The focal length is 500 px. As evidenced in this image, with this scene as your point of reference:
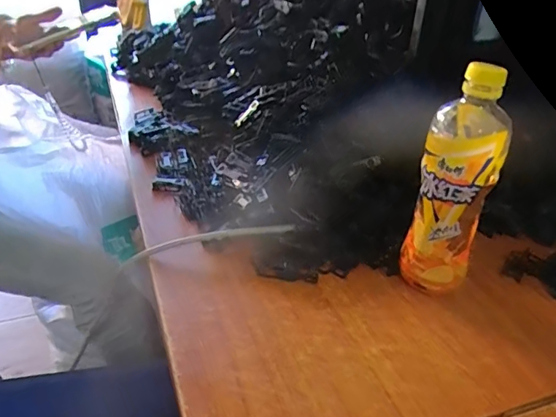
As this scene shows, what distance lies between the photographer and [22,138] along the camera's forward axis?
0.95 m

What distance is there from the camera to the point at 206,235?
1.784 feet

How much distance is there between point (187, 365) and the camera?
0.41 meters

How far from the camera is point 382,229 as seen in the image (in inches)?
21.89

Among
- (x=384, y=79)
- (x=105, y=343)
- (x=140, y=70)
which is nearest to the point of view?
(x=384, y=79)

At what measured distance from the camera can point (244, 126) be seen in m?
0.68

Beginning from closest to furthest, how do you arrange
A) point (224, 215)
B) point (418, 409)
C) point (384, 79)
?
point (418, 409) < point (224, 215) < point (384, 79)

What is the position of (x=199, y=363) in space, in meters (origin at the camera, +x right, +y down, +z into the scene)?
(-0.066, 0.131, 0.418)

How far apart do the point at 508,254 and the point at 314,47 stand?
1.311ft

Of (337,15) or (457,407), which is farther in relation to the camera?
(337,15)

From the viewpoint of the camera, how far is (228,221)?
562mm

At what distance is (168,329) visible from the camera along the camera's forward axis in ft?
1.47

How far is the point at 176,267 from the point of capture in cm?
51.3

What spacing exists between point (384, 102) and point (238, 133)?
0.20 metres

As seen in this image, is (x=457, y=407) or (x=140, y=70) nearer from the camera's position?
(x=457, y=407)

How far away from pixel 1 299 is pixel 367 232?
3.406ft

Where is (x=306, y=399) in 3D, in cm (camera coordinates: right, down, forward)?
(2.2, 15.1, 39.3)

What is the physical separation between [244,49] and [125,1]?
0.65 metres

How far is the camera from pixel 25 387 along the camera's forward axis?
0.74 m

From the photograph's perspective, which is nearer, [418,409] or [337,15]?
[418,409]

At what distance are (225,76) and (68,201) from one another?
34.7cm

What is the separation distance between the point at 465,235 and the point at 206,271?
0.26 meters

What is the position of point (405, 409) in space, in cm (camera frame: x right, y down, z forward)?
(9.9, 15.7, 38.6)
